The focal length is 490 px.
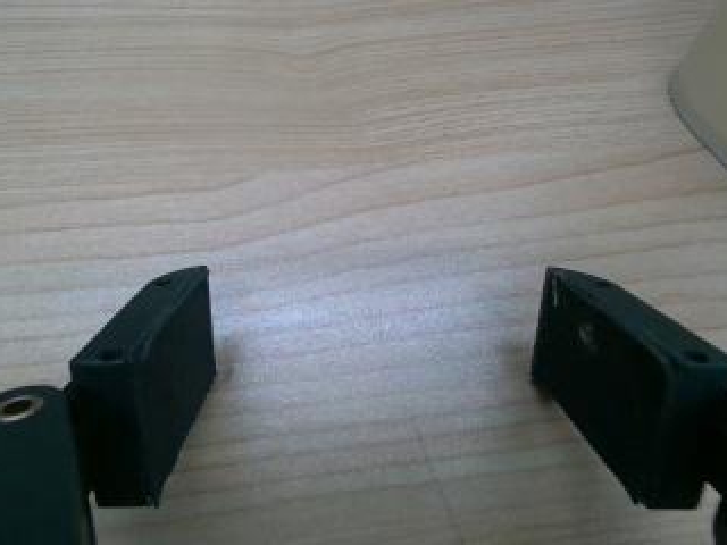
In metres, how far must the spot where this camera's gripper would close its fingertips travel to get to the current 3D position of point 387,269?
0.011

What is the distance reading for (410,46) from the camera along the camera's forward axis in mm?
158

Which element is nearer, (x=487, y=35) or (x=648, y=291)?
(x=648, y=291)

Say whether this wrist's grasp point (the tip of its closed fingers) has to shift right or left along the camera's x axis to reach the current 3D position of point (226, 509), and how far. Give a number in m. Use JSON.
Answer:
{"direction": "left", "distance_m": 0.026}

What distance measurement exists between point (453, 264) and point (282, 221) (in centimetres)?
4.3

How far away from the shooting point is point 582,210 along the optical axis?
13.1cm

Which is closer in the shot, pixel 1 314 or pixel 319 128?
pixel 1 314

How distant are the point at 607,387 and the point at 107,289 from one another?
0.102 m

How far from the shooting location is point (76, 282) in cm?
11.0

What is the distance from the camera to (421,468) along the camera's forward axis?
9.7 cm

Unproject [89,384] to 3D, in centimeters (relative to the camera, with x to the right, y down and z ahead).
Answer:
(-3.6, 1.5, 6.1)

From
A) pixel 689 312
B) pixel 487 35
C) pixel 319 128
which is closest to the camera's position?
pixel 689 312

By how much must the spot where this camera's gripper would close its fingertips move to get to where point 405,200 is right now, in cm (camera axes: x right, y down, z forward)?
(1.0, -2.6, 1.4)

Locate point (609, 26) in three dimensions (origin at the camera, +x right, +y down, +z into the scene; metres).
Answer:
(0.081, -0.082, 0.169)

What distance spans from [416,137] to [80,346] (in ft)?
0.329

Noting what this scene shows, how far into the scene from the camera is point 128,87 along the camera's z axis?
0.142 metres

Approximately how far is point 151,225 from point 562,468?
0.106 m

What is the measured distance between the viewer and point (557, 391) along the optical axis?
0.305ft

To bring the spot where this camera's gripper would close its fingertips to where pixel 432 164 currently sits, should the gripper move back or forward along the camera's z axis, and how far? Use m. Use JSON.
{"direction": "forward", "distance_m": 0.021}

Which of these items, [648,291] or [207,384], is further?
[648,291]

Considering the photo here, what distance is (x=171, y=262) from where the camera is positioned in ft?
0.376

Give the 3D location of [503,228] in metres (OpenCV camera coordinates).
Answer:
(0.035, -0.011, 0.126)

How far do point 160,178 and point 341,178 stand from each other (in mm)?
48

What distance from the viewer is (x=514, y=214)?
0.129m

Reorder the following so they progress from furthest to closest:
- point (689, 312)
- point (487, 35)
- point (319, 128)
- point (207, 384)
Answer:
1. point (487, 35)
2. point (319, 128)
3. point (689, 312)
4. point (207, 384)

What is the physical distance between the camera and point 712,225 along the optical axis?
13.1cm

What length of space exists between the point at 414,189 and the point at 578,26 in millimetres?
92
